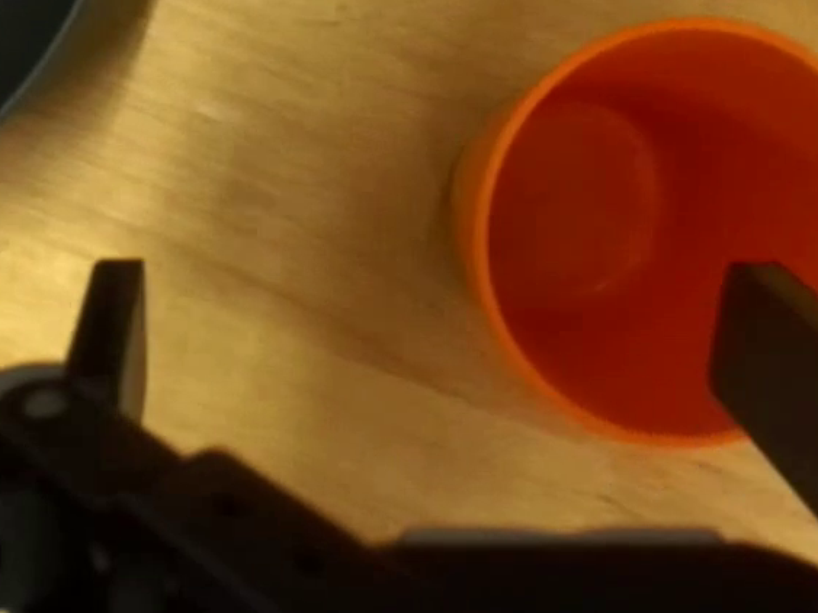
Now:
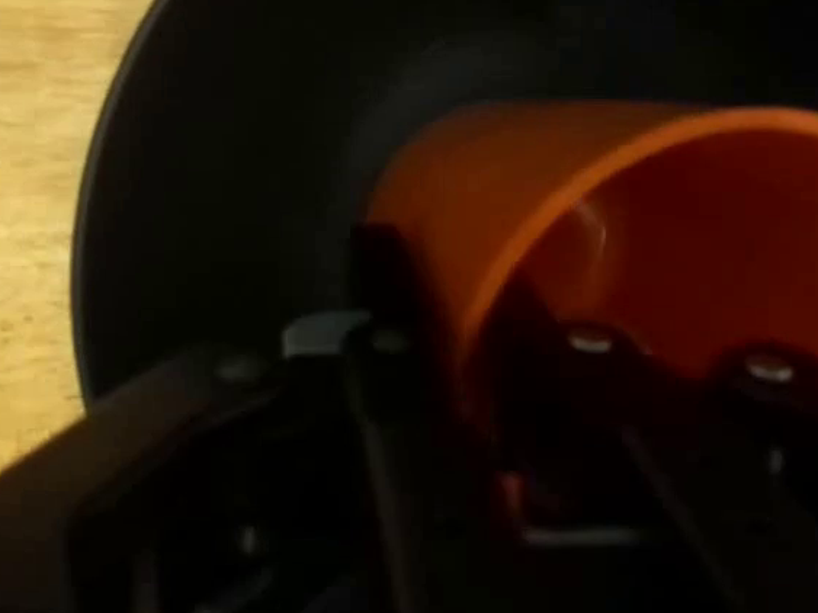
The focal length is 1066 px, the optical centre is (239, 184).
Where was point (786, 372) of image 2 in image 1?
on the gripper
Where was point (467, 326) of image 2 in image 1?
on the gripper
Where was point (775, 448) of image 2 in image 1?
on the gripper
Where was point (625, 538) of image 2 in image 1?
on the gripper
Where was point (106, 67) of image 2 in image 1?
out of view
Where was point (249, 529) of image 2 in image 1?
on the gripper
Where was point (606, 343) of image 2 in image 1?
on the gripper
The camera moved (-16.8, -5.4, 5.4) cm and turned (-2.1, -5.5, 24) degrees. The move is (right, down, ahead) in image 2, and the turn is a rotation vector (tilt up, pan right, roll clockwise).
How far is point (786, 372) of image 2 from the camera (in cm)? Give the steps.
In image 1: it moves with the camera, so can't triangulate
Depth: about 11.9 cm
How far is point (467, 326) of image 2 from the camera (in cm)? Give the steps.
In image 1: it moves with the camera, so can't triangulate
Depth: about 13.4 cm
